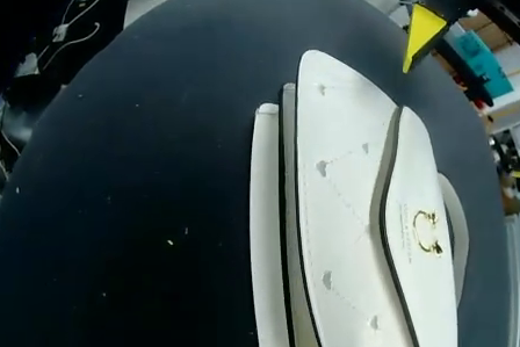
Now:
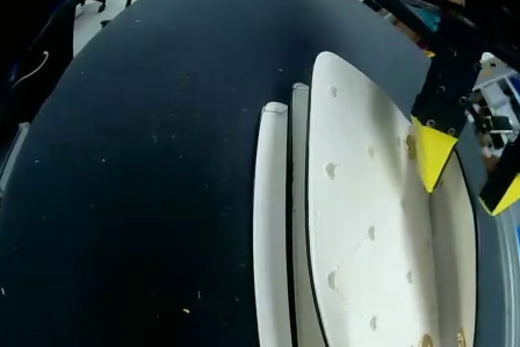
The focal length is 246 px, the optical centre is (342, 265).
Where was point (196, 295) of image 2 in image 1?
[183, 232]
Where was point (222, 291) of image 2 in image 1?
[208, 235]
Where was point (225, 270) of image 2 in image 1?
[216, 217]
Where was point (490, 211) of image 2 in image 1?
moved
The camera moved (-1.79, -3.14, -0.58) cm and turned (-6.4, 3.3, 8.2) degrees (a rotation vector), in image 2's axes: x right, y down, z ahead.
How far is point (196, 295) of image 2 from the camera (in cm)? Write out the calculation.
Same point in image 1: (183, 232)
Lens distortion: too large to triangulate
Estimated depth ≈ 10.6 cm
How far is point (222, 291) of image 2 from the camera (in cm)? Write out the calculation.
Same point in image 1: (208, 235)
Lens distortion: too large to triangulate
Estimated depth ≈ 11.5 cm
